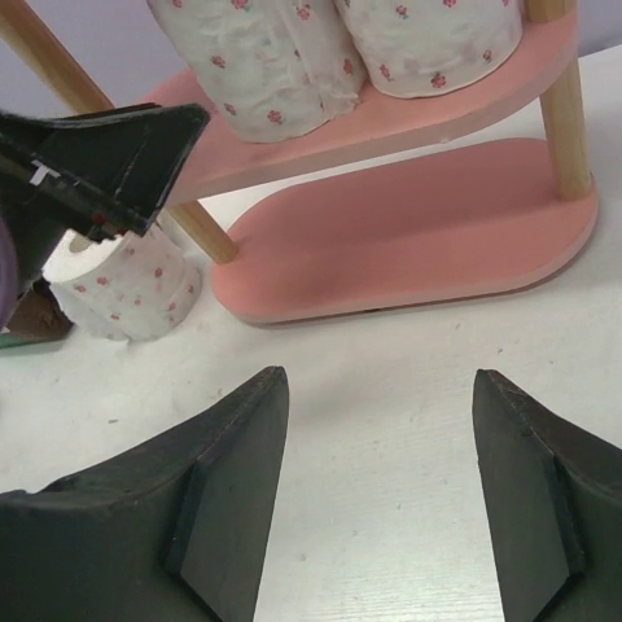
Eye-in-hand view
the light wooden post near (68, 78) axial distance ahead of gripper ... 333 mm
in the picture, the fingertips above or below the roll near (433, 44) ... below
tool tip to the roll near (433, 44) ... 248 mm
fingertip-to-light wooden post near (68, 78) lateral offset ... 246 mm to the left
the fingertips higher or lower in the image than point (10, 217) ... lower
